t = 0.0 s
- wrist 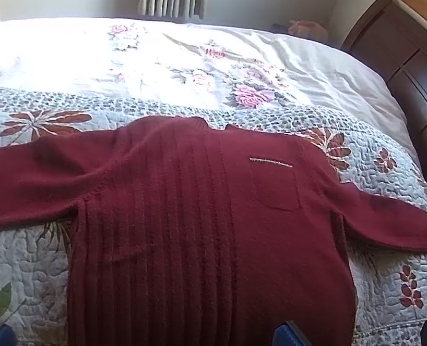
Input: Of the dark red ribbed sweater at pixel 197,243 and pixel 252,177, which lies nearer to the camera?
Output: dark red ribbed sweater at pixel 197,243
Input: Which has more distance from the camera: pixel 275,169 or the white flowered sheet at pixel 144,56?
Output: white flowered sheet at pixel 144,56
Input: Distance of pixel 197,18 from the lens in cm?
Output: 191.9
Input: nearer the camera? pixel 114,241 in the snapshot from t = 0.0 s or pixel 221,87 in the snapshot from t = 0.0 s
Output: pixel 114,241 in the snapshot from t = 0.0 s
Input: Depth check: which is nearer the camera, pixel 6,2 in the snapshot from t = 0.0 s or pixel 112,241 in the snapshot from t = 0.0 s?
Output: pixel 112,241 in the snapshot from t = 0.0 s
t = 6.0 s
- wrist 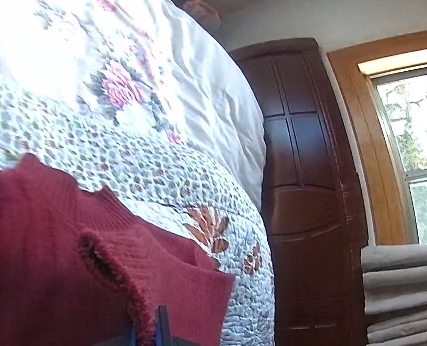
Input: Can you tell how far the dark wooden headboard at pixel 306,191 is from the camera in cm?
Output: 125.8
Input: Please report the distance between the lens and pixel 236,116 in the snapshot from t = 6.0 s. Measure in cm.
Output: 112.3
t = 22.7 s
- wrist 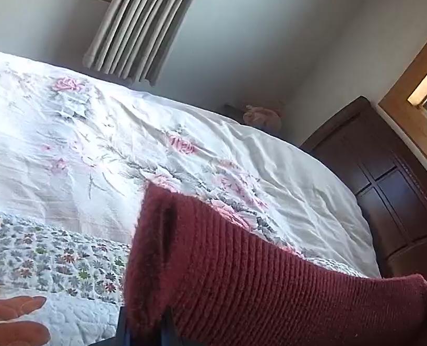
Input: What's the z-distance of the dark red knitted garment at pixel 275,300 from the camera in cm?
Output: 14.4
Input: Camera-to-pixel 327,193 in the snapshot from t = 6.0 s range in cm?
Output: 123.4
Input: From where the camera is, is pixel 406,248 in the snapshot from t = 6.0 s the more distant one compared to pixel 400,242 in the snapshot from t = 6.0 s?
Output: Nope
